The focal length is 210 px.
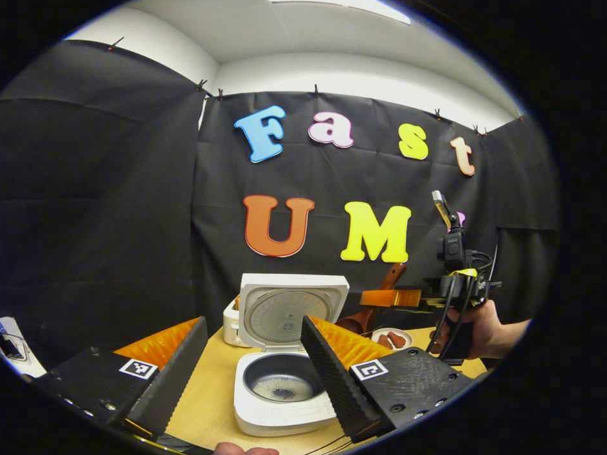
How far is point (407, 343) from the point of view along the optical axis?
1.929 ft

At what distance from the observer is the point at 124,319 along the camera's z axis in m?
0.45

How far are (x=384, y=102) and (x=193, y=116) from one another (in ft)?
3.49

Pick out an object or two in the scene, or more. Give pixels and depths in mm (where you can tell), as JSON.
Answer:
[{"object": "white holder", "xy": [232, 322], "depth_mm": 553}, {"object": "spoon", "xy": [356, 322]}, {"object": "white rice cooker", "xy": [281, 407]}]

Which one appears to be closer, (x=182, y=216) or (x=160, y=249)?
(x=160, y=249)

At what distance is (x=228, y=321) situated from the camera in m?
0.56

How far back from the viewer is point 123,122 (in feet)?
1.33

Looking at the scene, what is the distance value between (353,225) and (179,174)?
0.81m

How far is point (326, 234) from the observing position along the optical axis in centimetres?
92.1

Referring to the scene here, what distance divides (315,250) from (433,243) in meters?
0.60

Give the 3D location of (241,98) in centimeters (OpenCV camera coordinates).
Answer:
(-29.8, -81.6, 88.5)

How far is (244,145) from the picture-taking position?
906mm

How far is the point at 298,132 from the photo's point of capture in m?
0.92

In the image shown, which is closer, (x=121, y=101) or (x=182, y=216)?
(x=121, y=101)

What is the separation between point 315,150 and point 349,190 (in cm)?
27.2

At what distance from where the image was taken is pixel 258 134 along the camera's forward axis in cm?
90.0

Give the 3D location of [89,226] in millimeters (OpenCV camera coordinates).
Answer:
(-628, -6, 357)

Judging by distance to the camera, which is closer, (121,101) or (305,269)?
(121,101)
